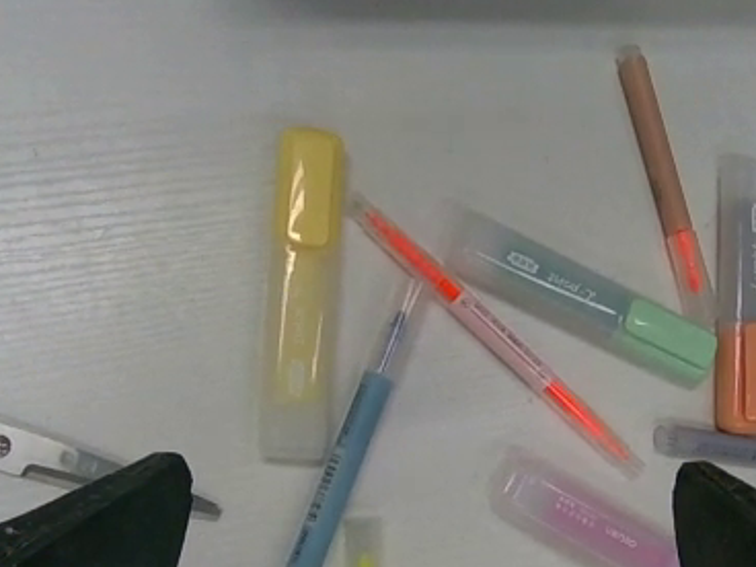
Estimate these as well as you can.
Question: Is the pink-purple marker near (539,498) on the gripper's right or left side?
Answer: Right.

Question: Find the distance between the blue pen and the camera. I need it in mm. A rough figure will do.
Answer: 280 mm.

Question: How far should I advance the hand so its fingertips are level with the yellow marker near (311,159), in mm? A rough figure will do.
Answer: 154 mm.

Question: Along the gripper's forward direction, how far do the fingertips have left to the pink-purple marker near (539,498), in mm? A rough figure will do.
Answer: 74 mm.

Question: If I wanted my jaws lined up with the yellow marker near (311,159), how far would I slide sideways, in mm? A rough figure will do.
Answer: 45 mm left.

